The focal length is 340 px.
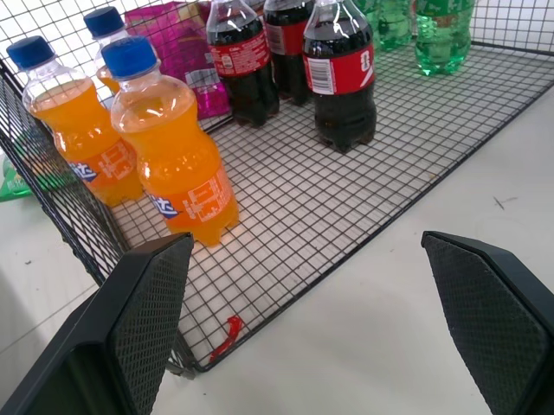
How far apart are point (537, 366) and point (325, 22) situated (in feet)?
0.91

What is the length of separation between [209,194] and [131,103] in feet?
0.27

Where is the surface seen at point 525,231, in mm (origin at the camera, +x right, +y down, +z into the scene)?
(172, 15, 231)

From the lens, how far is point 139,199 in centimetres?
35.5

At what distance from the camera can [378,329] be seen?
0.20 metres

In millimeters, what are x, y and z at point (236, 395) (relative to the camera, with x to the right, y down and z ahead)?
(-22, 106, 193)

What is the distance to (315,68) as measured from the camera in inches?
11.39

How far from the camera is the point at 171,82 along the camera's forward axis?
0.22m

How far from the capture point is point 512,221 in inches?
9.38

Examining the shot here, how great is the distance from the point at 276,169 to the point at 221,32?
0.15 metres

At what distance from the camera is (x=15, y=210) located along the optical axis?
14.84 inches

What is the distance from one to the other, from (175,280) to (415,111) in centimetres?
35.4

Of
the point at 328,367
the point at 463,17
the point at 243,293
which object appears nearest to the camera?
the point at 328,367

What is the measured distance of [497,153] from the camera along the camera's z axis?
29.2 centimetres

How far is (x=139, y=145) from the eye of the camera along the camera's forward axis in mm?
226

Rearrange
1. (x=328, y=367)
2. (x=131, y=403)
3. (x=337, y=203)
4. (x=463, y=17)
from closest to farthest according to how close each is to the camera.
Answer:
(x=131, y=403), (x=328, y=367), (x=337, y=203), (x=463, y=17)

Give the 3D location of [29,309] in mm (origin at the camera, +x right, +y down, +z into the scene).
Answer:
(-201, 82, 274)

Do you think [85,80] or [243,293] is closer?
[243,293]

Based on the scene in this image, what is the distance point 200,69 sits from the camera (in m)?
0.45

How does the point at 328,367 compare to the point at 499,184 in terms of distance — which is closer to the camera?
the point at 328,367

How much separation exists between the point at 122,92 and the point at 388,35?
0.39 meters

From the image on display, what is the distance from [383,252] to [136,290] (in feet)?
0.67

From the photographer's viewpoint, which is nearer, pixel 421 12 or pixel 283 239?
pixel 283 239
